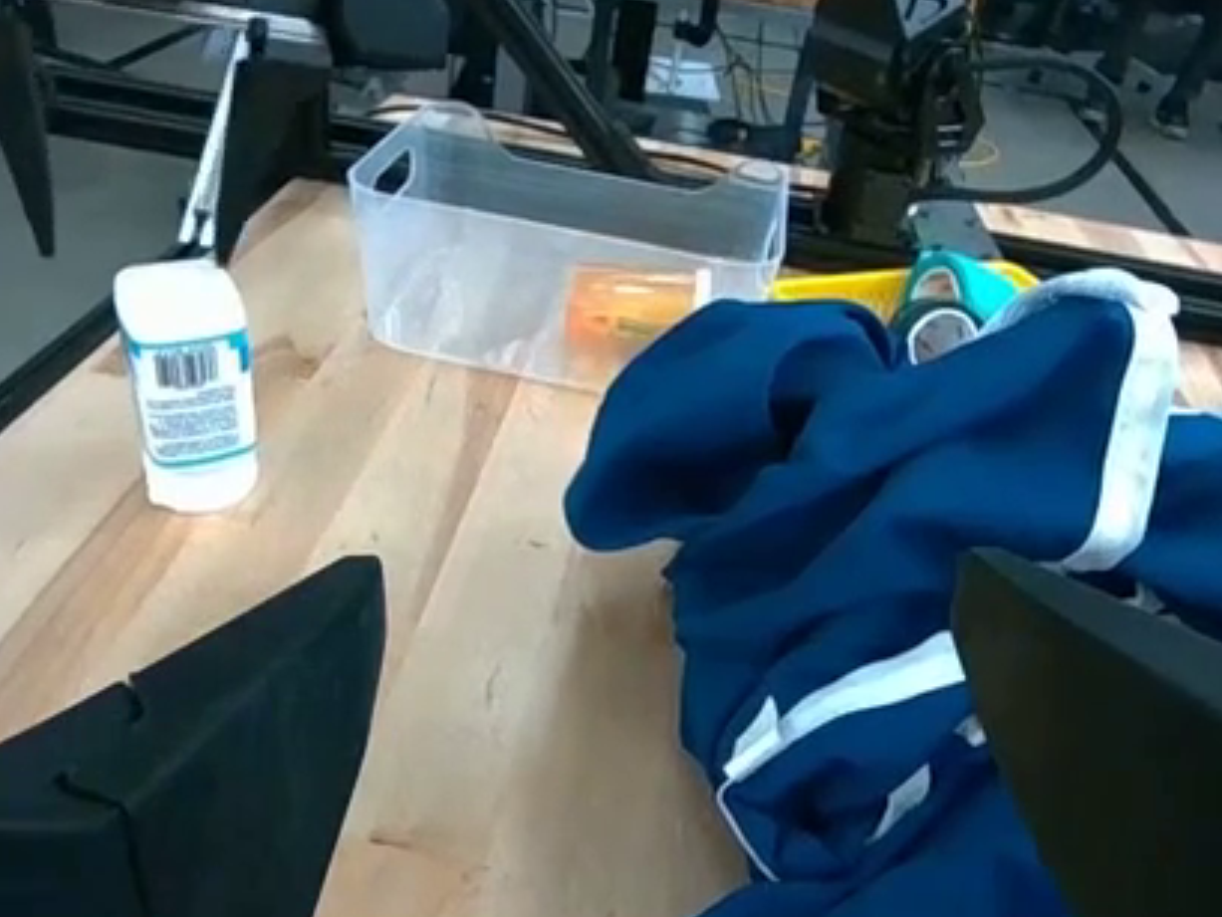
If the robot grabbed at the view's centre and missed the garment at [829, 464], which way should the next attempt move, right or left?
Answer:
Right.
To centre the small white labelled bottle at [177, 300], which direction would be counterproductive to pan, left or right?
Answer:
Right.
